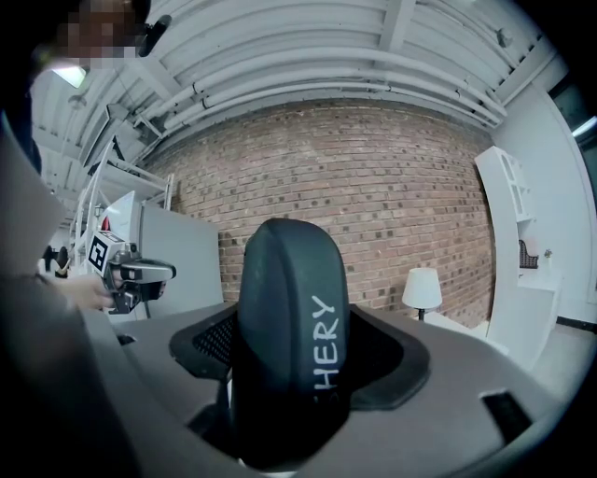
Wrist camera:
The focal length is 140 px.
From where this photo was taken, how far away is pixel column 361, row 194?
A) 271.7 cm
B) 150.6 cm
C) 83.5 cm
D) 490.3 cm
=> C)
What's the z-distance of pixel column 225, row 146 from the camera?
A) 208.2 cm
B) 99.1 cm
=> B)
i need the depth for pixel column 225, row 121
A) 53.9 cm
B) 103.3 cm
C) 14.7 cm
D) 28.1 cm
=> B)
From this vantage point, how far off is pixel column 251, row 217?
A) 90.0 cm
B) 9.2 cm
C) 19.7 cm
D) 42.1 cm
=> A)
Hey, which is nearer the camera, pixel column 281, row 108 or pixel column 371, row 208?
A) pixel column 371, row 208
B) pixel column 281, row 108
=> A)
Tell me the distance from the viewpoint to pixel column 214, row 295.
A) 73.7 cm
B) 44.1 cm
C) 26.4 cm
=> A)
How far are pixel column 214, row 295 and pixel column 225, row 146 from each other?
A) 188.9 cm
B) 115.5 cm
=> B)
What's the distance between pixel column 251, row 217 and pixel column 361, row 194?
A) 73.0 cm
B) 40.9 cm
C) 130.3 cm
=> A)
